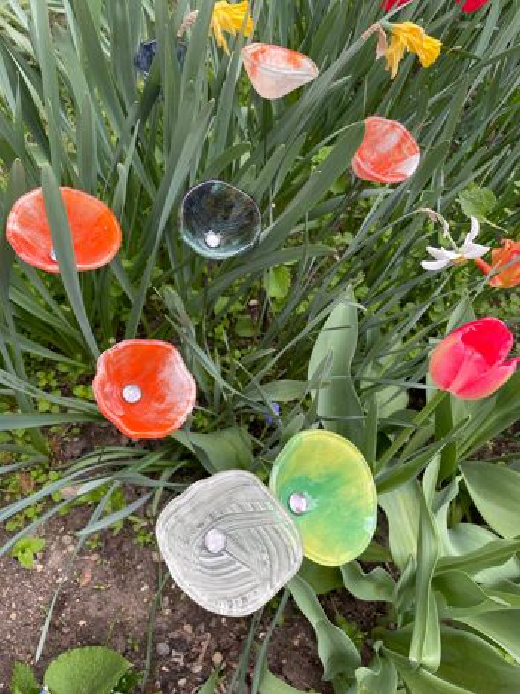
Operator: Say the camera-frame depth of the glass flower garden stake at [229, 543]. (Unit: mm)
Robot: I'd say 780 mm.
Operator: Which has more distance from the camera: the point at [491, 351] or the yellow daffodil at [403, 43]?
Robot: The farther one is the yellow daffodil at [403, 43].
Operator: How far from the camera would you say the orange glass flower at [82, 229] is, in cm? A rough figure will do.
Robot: That's 79 cm.
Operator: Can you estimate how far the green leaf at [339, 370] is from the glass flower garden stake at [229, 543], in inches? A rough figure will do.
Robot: Estimated: 8 in.
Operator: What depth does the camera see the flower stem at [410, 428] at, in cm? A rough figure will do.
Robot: Somewhere near 81 cm.
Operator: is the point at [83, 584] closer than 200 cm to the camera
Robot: yes
